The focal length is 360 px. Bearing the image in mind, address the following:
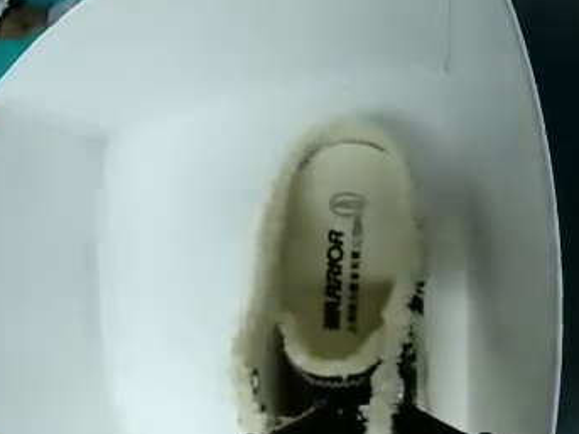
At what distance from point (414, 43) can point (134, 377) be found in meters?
0.307

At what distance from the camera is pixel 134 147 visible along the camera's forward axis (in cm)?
28.2

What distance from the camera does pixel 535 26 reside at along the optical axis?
0.185 metres

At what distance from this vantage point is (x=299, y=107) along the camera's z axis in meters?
0.230

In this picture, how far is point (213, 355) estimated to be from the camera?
22.7 cm

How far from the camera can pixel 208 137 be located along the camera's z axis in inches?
9.97

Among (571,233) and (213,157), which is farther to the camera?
(213,157)

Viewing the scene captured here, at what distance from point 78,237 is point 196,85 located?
158 mm

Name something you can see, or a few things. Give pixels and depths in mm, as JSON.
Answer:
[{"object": "cream fleece-lined shoe", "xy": [343, 262], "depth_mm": 158}, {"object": "white cardboard shoebox", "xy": [122, 203], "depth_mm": 277}]

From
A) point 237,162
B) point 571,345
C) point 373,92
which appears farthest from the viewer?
point 237,162

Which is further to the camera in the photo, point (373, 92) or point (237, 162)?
point (237, 162)

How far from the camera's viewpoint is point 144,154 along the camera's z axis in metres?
0.275

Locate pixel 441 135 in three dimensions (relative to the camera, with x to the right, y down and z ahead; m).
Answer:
(0.086, -0.050, 0.192)

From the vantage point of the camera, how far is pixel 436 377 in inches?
6.76

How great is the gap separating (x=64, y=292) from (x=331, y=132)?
0.779ft

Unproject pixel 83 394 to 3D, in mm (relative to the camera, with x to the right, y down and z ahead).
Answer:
(-183, 133, 237)

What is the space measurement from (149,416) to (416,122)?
0.958 ft

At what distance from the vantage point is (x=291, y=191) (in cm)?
16.7
